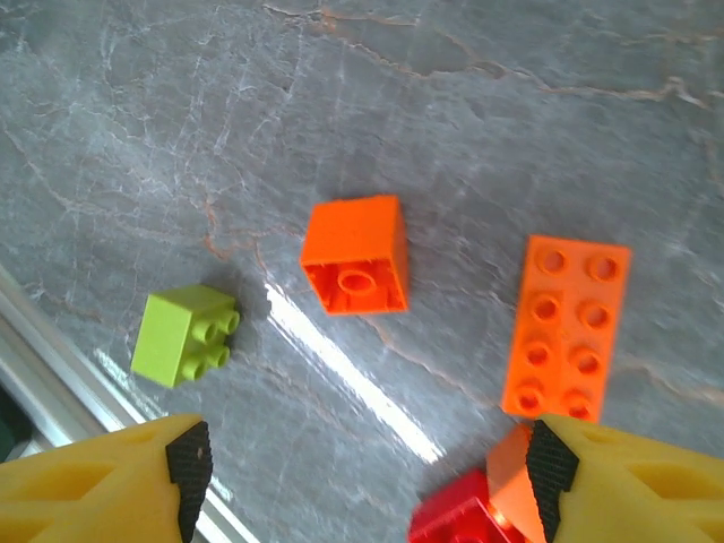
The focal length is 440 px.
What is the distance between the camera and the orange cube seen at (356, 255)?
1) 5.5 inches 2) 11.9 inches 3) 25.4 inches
1) 5.5 inches

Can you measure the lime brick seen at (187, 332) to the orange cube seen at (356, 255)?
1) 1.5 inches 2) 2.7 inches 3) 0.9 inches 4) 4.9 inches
2) 2.7 inches

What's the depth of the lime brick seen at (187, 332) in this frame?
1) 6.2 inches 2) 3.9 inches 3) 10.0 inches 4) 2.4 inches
1) 6.2 inches

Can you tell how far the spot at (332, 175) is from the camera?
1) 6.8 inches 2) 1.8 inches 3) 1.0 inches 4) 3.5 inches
1) 6.8 inches

